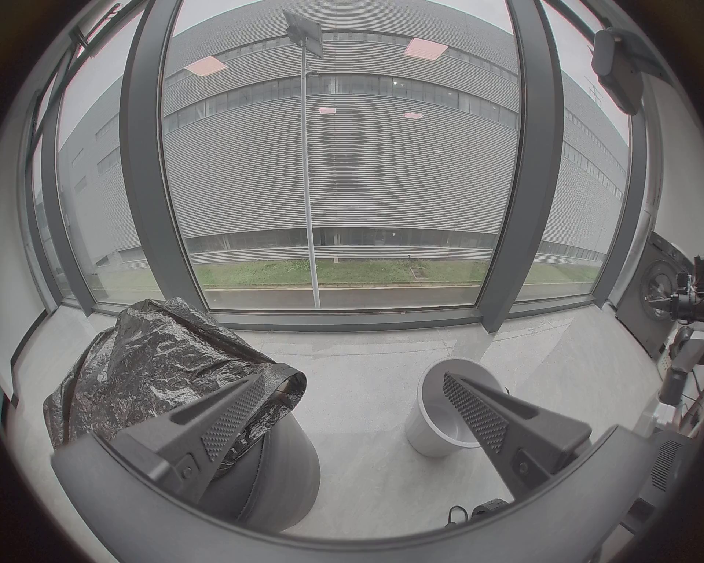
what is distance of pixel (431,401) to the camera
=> 45.1 cm
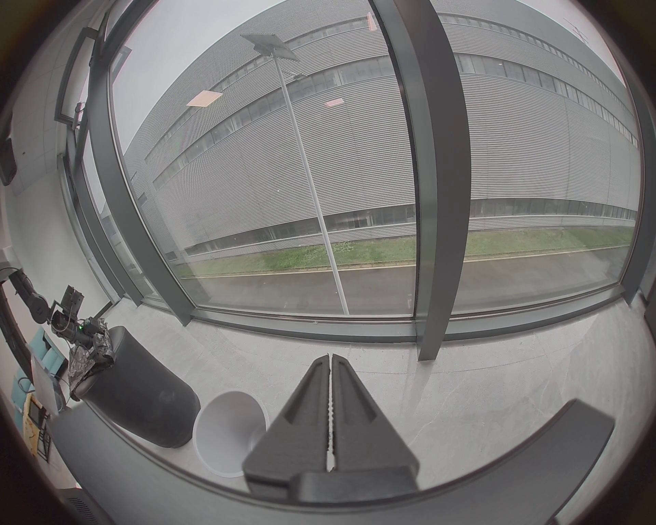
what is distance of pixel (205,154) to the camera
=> 48.3 cm
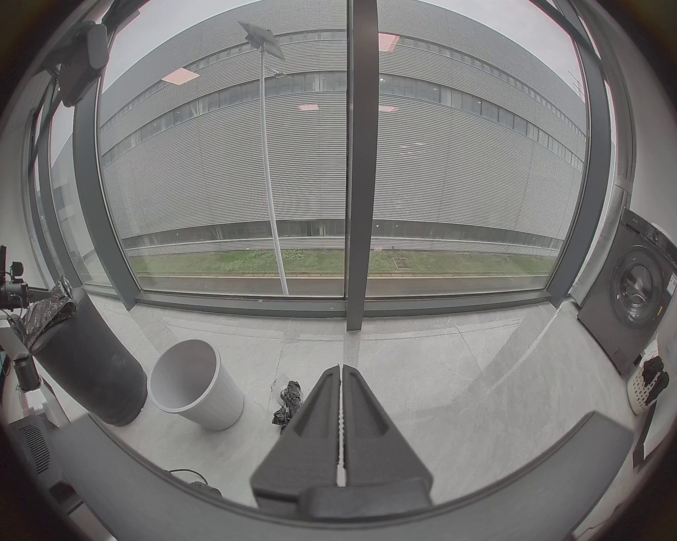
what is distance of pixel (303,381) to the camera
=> 58.0 cm
